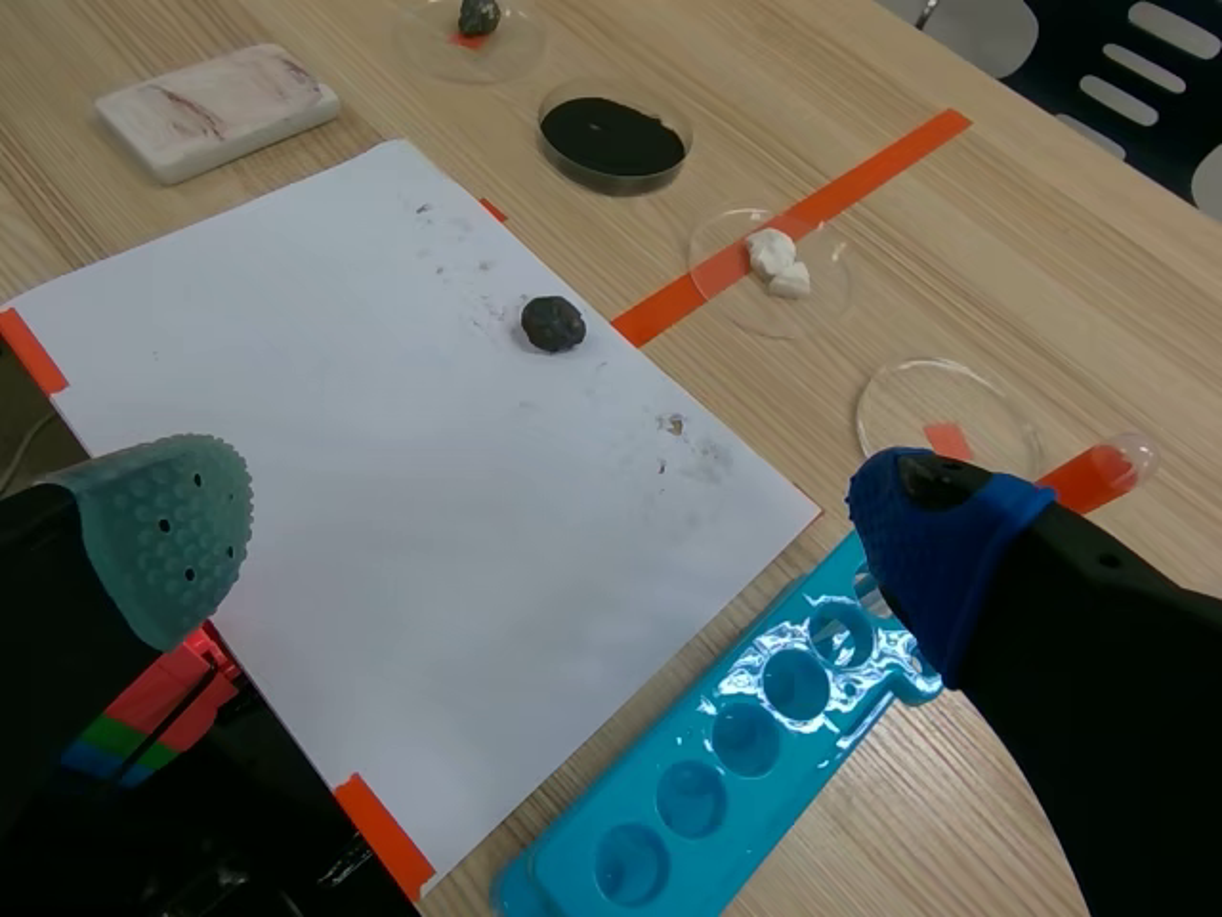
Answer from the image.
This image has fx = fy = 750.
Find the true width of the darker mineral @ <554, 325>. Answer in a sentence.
Measured across, the darker mineral @ <554, 325> comes to 1.1 inches.
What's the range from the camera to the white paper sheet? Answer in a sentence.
Judging by eye, the white paper sheet is 11.9 inches from the camera.
